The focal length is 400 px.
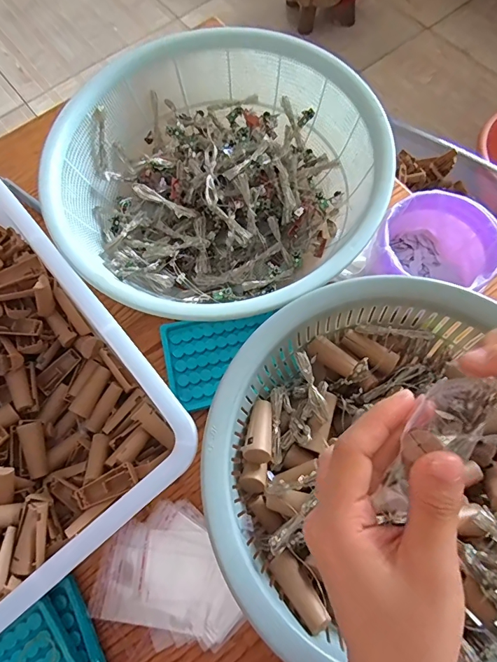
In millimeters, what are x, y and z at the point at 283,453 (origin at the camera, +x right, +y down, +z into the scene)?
(29, 101, 333)

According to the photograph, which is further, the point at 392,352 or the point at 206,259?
the point at 206,259

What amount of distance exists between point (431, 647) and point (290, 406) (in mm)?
204

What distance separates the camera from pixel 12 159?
52.4 cm

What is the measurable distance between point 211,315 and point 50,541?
8.98 inches

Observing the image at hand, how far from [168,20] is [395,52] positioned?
755mm

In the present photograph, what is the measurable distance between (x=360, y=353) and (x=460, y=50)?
1411mm

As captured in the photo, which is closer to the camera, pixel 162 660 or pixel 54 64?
pixel 162 660

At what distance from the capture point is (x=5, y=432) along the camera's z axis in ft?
1.198

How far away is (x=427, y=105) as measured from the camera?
1229mm

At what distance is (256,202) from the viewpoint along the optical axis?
0.430 metres

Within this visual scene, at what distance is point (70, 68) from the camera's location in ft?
4.252

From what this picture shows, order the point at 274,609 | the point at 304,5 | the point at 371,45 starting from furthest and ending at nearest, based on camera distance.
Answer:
the point at 371,45, the point at 304,5, the point at 274,609

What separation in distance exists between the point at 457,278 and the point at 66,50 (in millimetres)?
1459

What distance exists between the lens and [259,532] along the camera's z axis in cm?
31.9

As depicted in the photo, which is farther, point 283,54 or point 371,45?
point 371,45

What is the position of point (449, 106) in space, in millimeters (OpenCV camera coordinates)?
(599, -668, 1205)

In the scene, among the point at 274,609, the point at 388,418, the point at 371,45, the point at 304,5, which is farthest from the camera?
the point at 371,45

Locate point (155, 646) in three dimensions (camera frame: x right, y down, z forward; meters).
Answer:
(-0.080, 0.274, 0.350)

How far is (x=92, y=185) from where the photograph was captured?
0.443 metres

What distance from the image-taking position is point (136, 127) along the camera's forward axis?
467 millimetres

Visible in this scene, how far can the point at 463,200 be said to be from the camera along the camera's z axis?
382mm

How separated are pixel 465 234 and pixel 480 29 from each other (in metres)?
1.327
